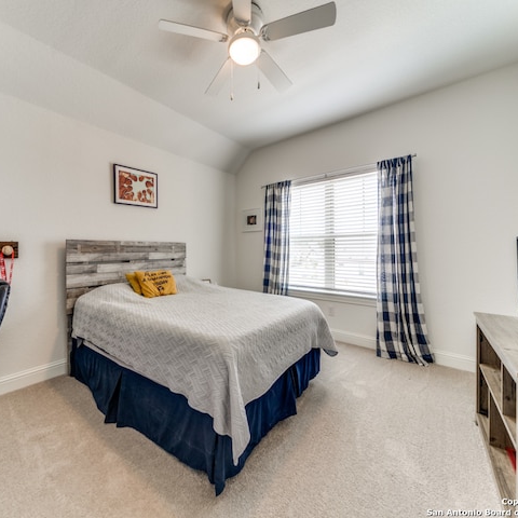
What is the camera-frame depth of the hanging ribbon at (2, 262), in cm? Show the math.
Opposite edges: (8, 245), (3, 280)
Real span parallel to the image plane ≈ 29.9 cm
Apparent span = √((8 − 3)² + (280 − 245)²) = 35 px
Focal length ≈ 260 px
Depth = focal length × real span / apparent span = 260 × 29.9 / 35 = 222.1 cm
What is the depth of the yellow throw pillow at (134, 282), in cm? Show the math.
Opposite edges: (131, 272), (140, 295)
Real span parallel to the image plane ≈ 25.4 cm
Apparent span = √((140 − 131)² + (295 − 272)²) = 25 px
Depth = focal length × real span / apparent span = 260 × 25.4 / 25 = 264.2 cm
